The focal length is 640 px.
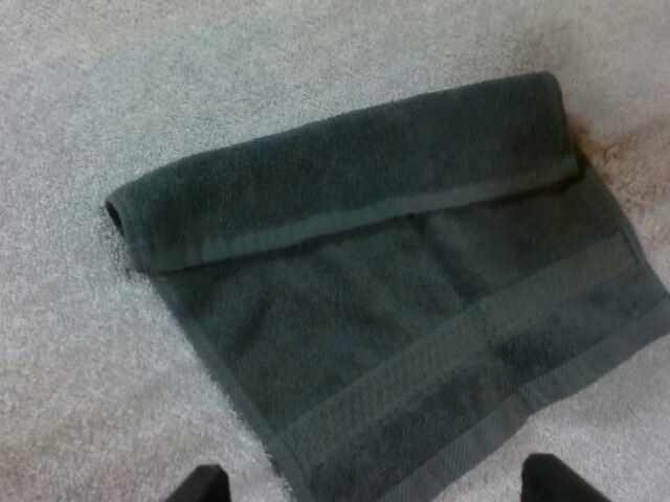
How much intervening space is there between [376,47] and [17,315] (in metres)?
0.21

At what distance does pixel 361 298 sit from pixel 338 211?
0.04 m

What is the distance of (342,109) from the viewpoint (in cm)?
31.9

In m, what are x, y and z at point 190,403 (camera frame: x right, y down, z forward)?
(-0.066, 0.058, 0.263)

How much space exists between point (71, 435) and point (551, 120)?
0.29m

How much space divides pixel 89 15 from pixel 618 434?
1.136 ft

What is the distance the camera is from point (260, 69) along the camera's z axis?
310 mm

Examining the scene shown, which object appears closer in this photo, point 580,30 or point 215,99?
point 215,99

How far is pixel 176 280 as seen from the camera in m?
0.28

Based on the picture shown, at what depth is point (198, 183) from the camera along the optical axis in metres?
0.28

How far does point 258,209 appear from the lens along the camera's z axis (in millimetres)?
296

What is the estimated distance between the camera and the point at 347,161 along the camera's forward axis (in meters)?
0.32

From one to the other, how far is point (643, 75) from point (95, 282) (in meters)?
0.36

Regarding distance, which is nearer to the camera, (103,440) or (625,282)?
(103,440)

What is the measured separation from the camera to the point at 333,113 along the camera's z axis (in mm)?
316

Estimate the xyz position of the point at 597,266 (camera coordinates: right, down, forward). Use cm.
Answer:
(13.8, 0.2, 35.9)

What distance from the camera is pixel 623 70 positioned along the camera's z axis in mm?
420

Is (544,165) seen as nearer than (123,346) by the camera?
No

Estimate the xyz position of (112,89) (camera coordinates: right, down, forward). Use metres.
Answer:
(-0.107, -0.077, 0.288)

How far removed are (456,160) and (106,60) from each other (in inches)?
7.01

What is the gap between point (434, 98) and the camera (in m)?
0.34
